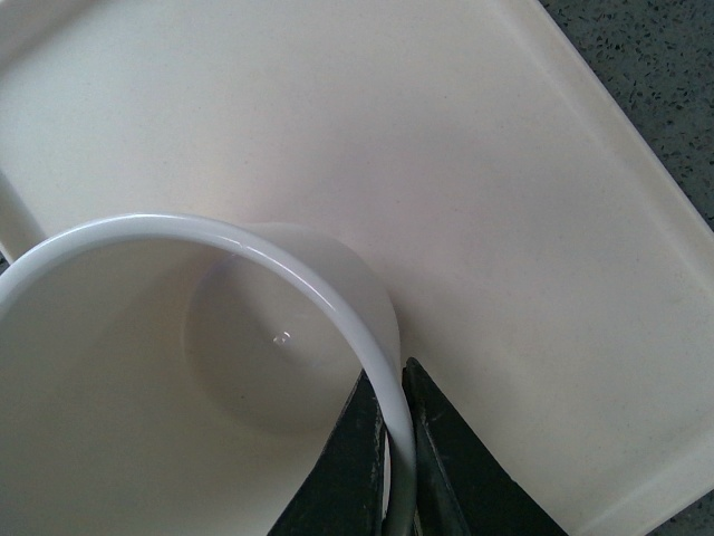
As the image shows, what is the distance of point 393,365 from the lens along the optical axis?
7.8cm

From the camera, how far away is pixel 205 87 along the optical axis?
17.8cm

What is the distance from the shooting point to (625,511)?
0.169m

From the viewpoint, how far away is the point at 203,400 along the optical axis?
165 mm

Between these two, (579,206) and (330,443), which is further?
(579,206)

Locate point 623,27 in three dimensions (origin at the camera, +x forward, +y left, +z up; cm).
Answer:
(17.8, -10.7, 9.9)

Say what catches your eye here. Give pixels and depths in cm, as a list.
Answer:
- plate [469, 168]: 17.7 cm
- mug [224, 239]: 7.3 cm

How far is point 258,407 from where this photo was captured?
170 mm

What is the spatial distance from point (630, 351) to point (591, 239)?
0.047m

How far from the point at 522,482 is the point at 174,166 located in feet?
0.612

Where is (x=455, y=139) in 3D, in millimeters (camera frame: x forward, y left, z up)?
(177, -39, 54)

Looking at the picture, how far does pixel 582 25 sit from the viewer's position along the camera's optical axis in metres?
0.177

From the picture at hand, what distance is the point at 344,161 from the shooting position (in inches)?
6.96

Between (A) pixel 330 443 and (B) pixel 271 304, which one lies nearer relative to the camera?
(A) pixel 330 443

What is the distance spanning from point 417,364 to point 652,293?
131mm

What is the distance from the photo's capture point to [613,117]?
0.561 feet

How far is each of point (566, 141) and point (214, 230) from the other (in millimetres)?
156
